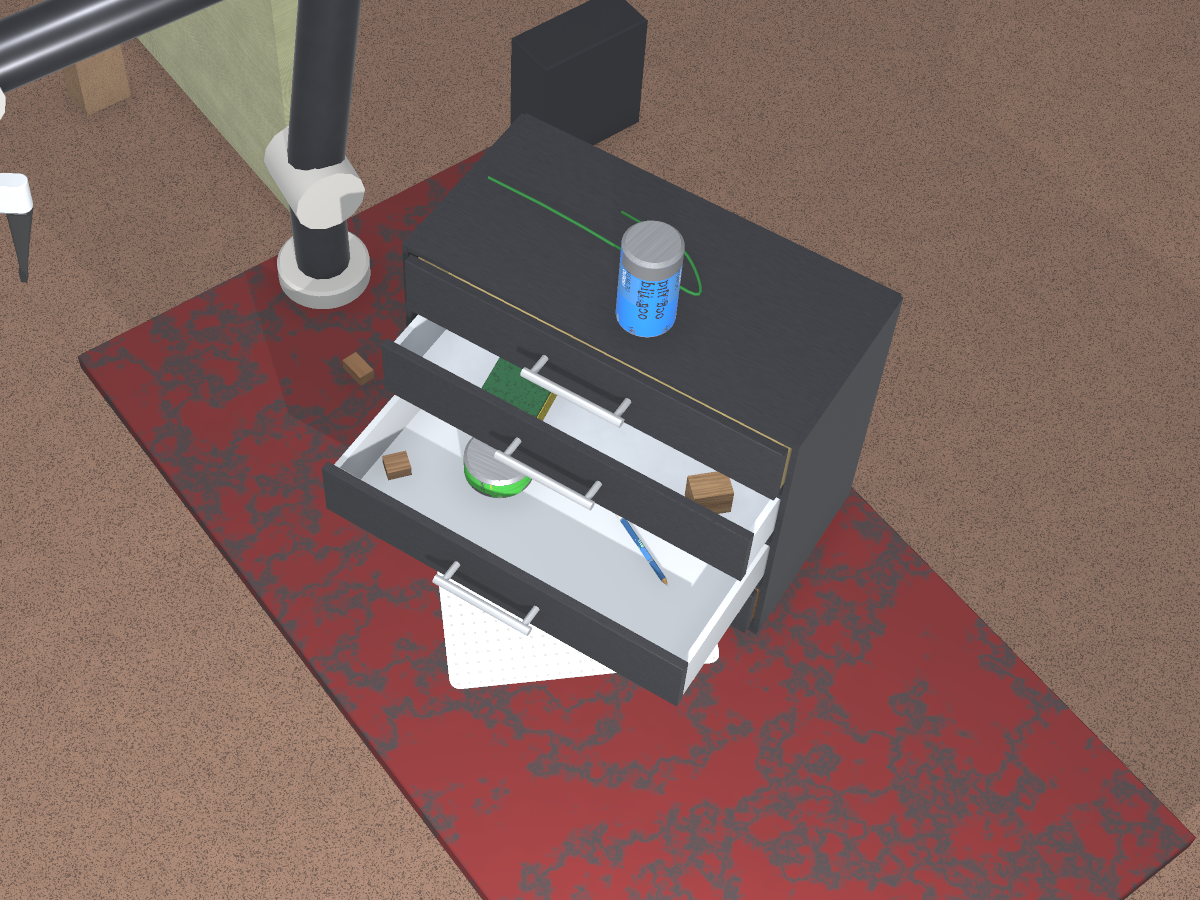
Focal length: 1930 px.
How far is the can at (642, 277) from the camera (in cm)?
202.7
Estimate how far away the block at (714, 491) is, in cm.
209.1
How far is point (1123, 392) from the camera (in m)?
3.77
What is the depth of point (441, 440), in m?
2.34
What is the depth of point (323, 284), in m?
2.57
